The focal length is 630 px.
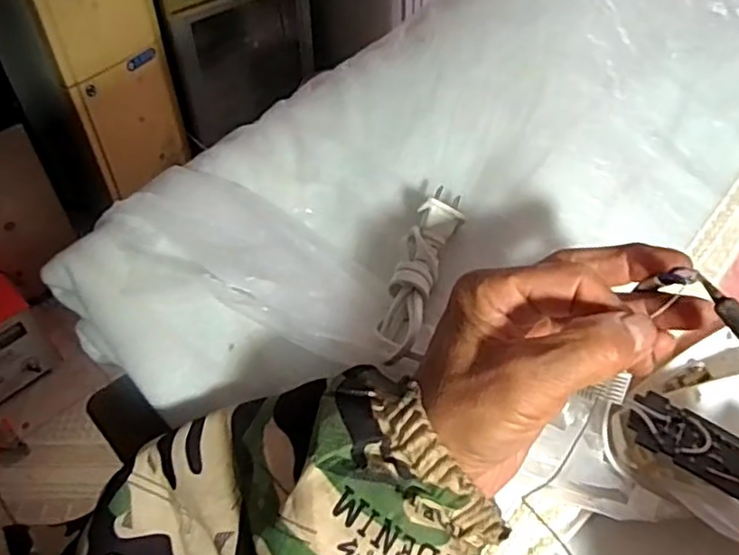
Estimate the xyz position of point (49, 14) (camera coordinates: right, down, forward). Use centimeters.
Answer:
(-61.8, -50.6, 118.3)

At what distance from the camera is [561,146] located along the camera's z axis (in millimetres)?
407

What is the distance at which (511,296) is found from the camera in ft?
0.91

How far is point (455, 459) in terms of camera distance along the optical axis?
255 mm

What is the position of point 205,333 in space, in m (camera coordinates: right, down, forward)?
(-0.094, 0.032, 0.355)

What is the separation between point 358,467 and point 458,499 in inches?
1.67

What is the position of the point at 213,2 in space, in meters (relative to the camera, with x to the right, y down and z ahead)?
(-0.378, -0.663, 1.511)

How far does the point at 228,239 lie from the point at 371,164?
108 millimetres

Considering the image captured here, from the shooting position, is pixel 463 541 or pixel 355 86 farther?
pixel 355 86

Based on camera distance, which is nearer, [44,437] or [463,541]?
[463,541]

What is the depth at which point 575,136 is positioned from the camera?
0.41 meters

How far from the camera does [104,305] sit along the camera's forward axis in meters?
0.36

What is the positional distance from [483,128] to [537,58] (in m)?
0.07

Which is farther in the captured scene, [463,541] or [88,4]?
[88,4]

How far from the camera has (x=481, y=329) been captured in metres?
0.27

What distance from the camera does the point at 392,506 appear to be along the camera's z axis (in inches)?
9.64

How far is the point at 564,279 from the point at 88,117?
52.94 inches

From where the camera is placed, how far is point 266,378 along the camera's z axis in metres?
0.35

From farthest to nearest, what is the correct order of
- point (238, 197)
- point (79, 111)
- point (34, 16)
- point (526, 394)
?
point (79, 111) → point (34, 16) → point (238, 197) → point (526, 394)

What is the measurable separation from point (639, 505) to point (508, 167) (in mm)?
203

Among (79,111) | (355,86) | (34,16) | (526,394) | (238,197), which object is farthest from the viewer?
(79,111)

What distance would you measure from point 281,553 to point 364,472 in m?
0.04

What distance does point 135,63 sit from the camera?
1411 millimetres
